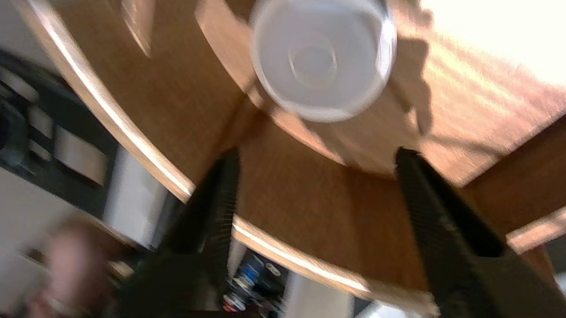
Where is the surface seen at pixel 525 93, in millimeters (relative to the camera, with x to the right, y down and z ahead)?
(158, -42, 200)

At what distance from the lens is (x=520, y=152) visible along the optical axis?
0.216 m

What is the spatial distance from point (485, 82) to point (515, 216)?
8.9 centimetres

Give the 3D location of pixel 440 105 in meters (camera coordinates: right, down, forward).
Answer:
(0.112, -0.038, 0.221)

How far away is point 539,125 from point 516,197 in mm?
52

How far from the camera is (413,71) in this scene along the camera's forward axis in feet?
0.702

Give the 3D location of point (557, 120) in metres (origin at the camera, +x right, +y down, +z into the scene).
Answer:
(0.180, -0.025, 0.202)

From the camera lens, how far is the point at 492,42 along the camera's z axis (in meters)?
0.190

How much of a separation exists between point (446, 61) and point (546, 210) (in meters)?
0.108

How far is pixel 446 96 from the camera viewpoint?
0.712 feet

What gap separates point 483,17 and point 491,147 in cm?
9.4

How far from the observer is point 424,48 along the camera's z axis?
204 millimetres

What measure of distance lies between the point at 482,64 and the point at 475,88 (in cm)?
1.6

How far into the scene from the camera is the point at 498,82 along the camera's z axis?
0.201 metres

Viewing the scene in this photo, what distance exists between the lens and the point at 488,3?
179mm

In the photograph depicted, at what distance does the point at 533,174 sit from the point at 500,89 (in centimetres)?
5.9

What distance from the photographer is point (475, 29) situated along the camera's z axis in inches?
7.46

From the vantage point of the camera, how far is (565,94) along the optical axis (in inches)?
7.57
